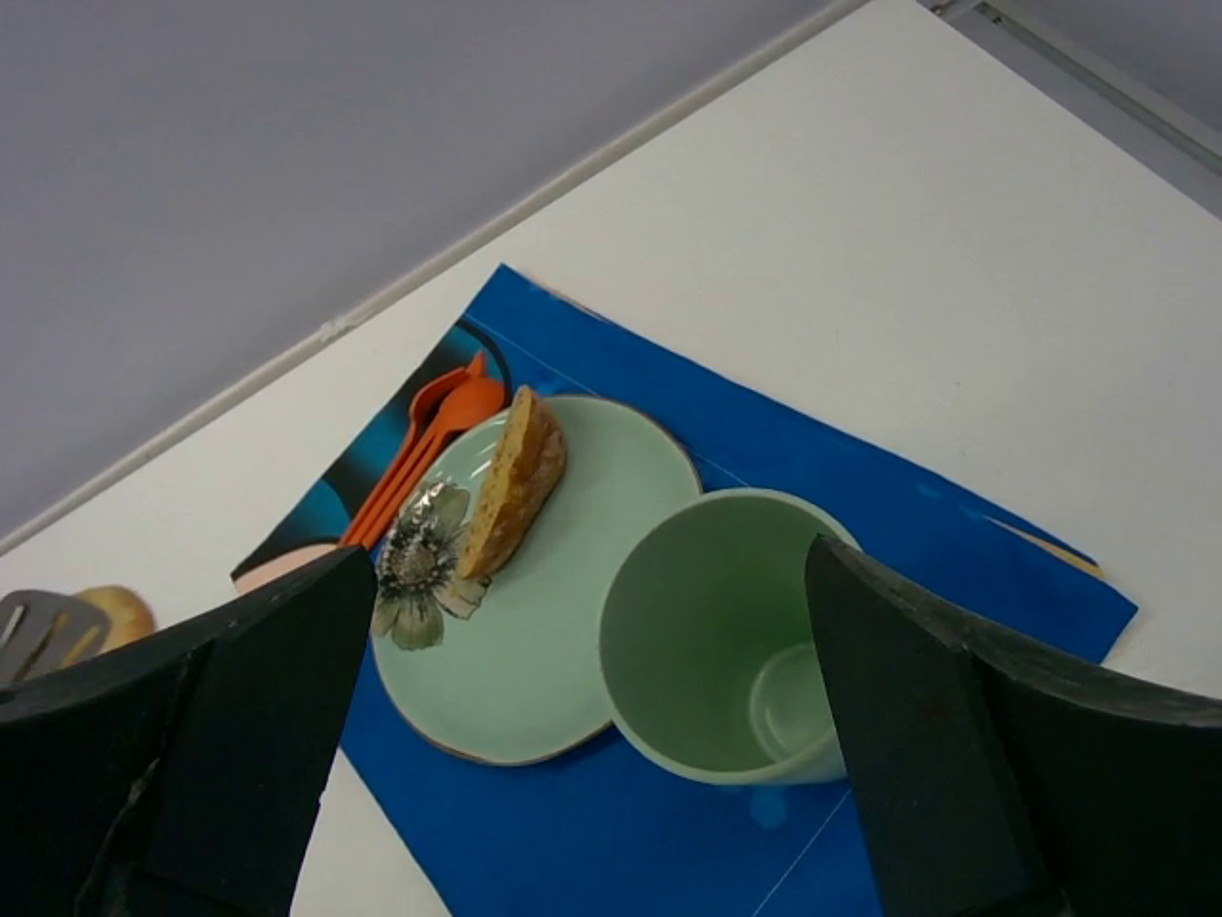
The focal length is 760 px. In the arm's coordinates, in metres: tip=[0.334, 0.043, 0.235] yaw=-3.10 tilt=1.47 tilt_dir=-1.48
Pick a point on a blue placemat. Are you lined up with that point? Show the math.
Blue placemat: at (592, 831)
Where the gripper would land if lowered straight down: (827, 764)
Offset right in the image ≈ -0.106 m
Offset up in the image ≈ -0.019 m
Image right, in the arm's axes = (cos(yaw), sin(yaw)) = (cos(-3.10), sin(-3.10)) = (-0.999, -0.042)
Image up, in the arm's axes = (-sin(yaw), cos(yaw)) = (0.042, -0.999)
Move = offset right · image right + offset up · image up = -0.106 · (-0.999, -0.042) + (-0.019) · (0.042, -0.999) = (0.105, 0.023) m
New position = tip + move = (0.334, 0.043) + (0.105, 0.023) = (0.439, 0.066) m
Length of the move = √(0.105² + 0.023²) = 0.107 m
Lined up (within 0.02 m)? 0.107 ≥ 0.02, so no
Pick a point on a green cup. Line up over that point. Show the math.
Green cup: at (707, 648)
Where the gripper would land if lowered straight down: (827, 764)
Offset right in the image ≈ -0.028 m
Offset up in the image ≈ 0.034 m
Image right, in the arm's axes = (cos(yaw), sin(yaw)) = (cos(-3.10), sin(-3.10)) = (-0.999, -0.042)
Image up, in the arm's axes = (-sin(yaw), cos(yaw)) = (0.042, -0.999)
Move = offset right · image right + offset up · image up = -0.028 · (-0.999, -0.042) + 0.034 · (0.042, -0.999) = (0.029, -0.033) m
New position = tip + move = (0.334, 0.043) + (0.029, -0.033) = (0.363, 0.010) m
Length of the move = √(0.029² + (-0.033)²) = 0.044 m
Lined up to begin with (within 0.02 m)? 0.044 ≥ 0.02, so no
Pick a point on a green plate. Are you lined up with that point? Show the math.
Green plate: at (499, 682)
Where the gripper would land if lowered straight down: (827, 764)
Offset right in the image ≈ -0.154 m
Offset up in the image ≈ 0.051 m
Image right, in the arm's axes = (cos(yaw), sin(yaw)) = (cos(-3.10), sin(-3.10)) = (-0.999, -0.042)
Image up, in the arm's axes = (-sin(yaw), cos(yaw)) = (0.042, -0.999)
Move = offset right · image right + offset up · image up = -0.154 · (-0.999, -0.042) + 0.051 · (0.042, -0.999) = (0.156, -0.044) m
New position = tip + move = (0.334, 0.043) + (0.156, -0.044) = (0.490, -0.001) m
Length of the move = √(0.156² + (-0.044)²) = 0.162 m
Lined up (within 0.02 m)? 0.162 ≥ 0.02, so no
